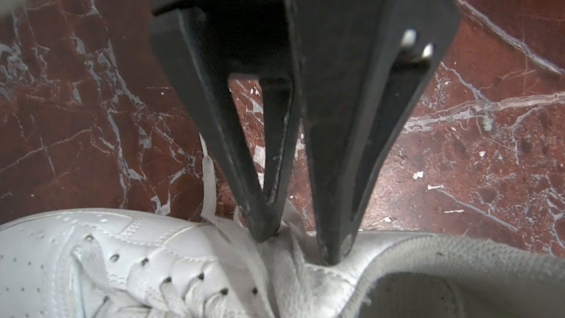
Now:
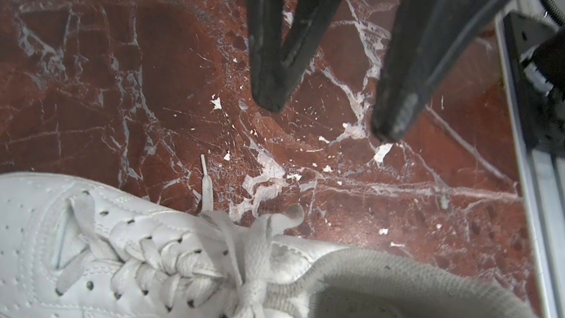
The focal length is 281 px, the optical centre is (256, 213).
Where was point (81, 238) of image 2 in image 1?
[99, 292]
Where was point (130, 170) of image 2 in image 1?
[131, 171]
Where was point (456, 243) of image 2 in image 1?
[503, 169]
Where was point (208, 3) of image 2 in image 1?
out of view
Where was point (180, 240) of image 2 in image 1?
[202, 277]
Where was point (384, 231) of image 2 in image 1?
[418, 174]
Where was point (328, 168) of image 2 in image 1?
hidden
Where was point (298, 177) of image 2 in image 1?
hidden
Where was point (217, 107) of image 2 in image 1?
hidden
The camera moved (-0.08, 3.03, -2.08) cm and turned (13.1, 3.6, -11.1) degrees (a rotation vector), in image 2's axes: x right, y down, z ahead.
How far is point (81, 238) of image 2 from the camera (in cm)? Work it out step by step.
Same point in image 1: (99, 292)
Lens distortion: small
Corrected for the turn = (99, 292) rotated by (-13.1, -3.6, 11.1) degrees = (39, 333)
Parallax in y = 333 - 238 = 95 px
Pixels from centre = 333 - 213 = 120 px
Depth = (focal length * move down - pixels from centre * move ahead) / parallax = (281 * 3.03 - 120 * (-2.08)) / 95 = (851.43 - (-249.6)) / 95 = 1101.03 / 95 = 11.6 cm
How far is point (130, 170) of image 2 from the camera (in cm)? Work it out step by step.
Same point in image 1: (131, 171)
Lens distortion: small
Corrected for the turn = (131, 171) rotated by (-13.1, -3.6, 11.1) degrees = (116, 210)
Parallax in y = 210 - 170 = 40 px
Pixels from centre = 210 - 213 = -3 px
Depth = (focal length * move down - pixels from centre * move ahead) / parallax = (281 * 3.03 - (-3) * (-2.08)) / 40 = (851.43 - 6.24) / 40 = 845.19 / 40 = 21.1 cm
